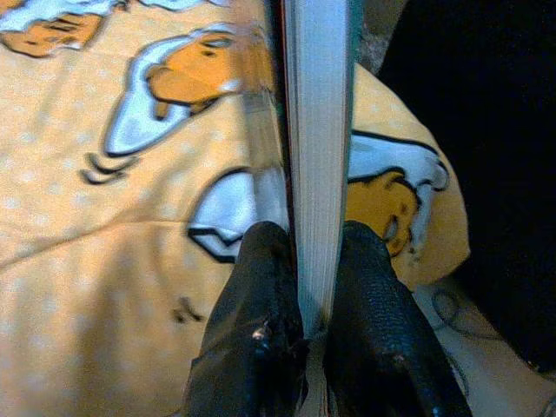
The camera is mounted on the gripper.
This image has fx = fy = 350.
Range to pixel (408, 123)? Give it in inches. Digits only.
14.5

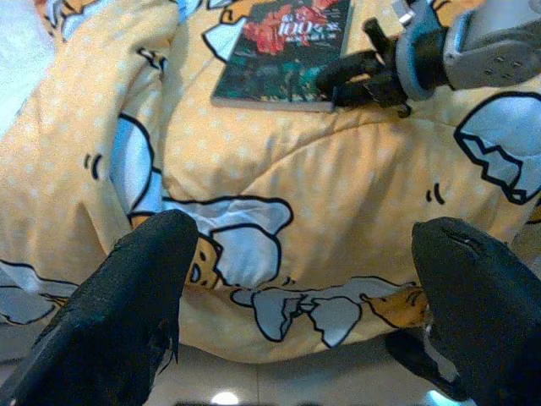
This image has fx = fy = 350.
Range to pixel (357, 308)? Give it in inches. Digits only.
24.2

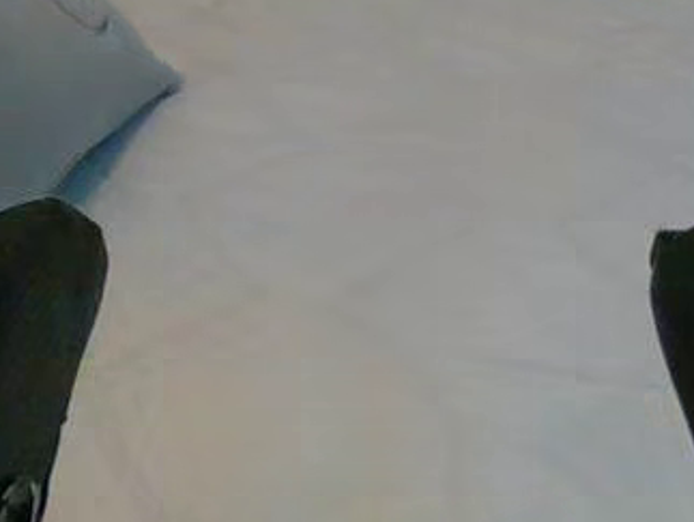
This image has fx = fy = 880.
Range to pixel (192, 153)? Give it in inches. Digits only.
19.9

